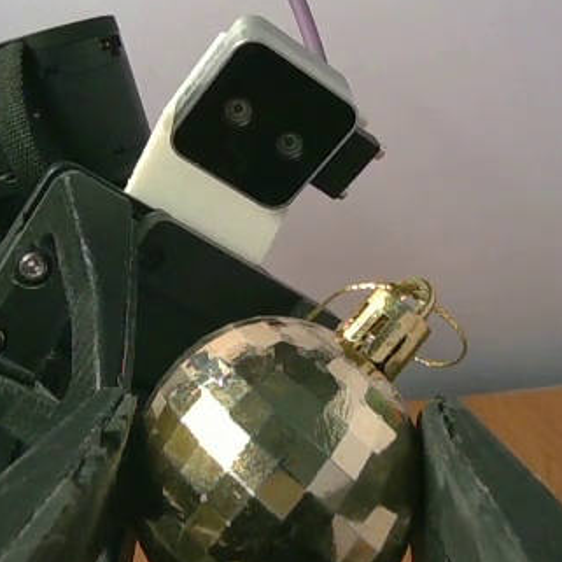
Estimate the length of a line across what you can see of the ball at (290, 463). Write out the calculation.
Actual size ~ 3.3 cm
Opposite edges: (144, 463), (419, 463)
Size in pixels = 419 - 144 = 275 px
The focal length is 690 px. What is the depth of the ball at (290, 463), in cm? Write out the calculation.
Distance = focal length * actual size / size in pixels = 690 * 3.3 / 275 = 8.3 cm
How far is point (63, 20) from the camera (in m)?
0.65
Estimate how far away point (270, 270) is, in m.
0.76
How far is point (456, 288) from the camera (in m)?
0.81
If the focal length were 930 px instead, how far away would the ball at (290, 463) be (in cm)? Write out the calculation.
Distance = focal length * actual size / size in pixels = 930 * 3.3 / 275 = 11.2 cm
